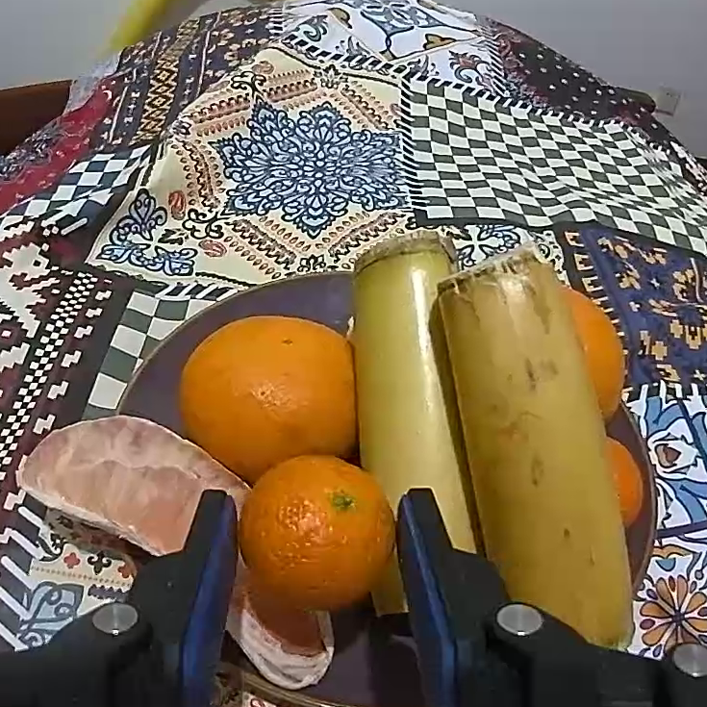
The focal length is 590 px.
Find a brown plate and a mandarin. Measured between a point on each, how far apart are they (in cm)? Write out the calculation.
Brown plate: pixel (147, 378), depth ≈ 21.3 cm
Mandarin: pixel (317, 532), depth ≈ 10.9 cm
Difference in the image plane ≈ 6.8 cm
Depth difference = 21.3 − 10.9 = 10.4 cm
Straight-line distance = √(difference in the image plane² + depth difference²) = √(6.8² + 10.4²) = 12.4 cm
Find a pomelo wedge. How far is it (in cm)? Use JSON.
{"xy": [128, 484], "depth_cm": 15.6}
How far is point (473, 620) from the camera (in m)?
0.078
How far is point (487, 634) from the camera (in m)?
0.075
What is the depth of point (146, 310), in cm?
26.2
